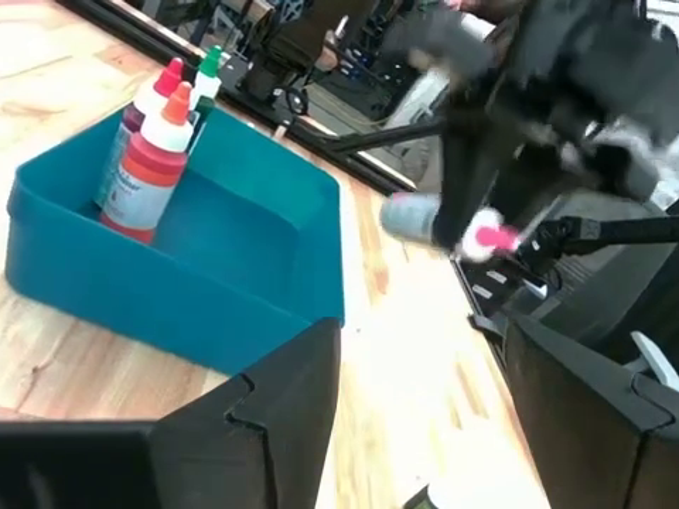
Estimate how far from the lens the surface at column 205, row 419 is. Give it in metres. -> 0.063
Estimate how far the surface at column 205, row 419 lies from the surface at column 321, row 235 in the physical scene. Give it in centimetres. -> 36.6
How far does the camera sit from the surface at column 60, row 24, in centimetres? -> 57.0
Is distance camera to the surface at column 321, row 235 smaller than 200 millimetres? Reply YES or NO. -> NO
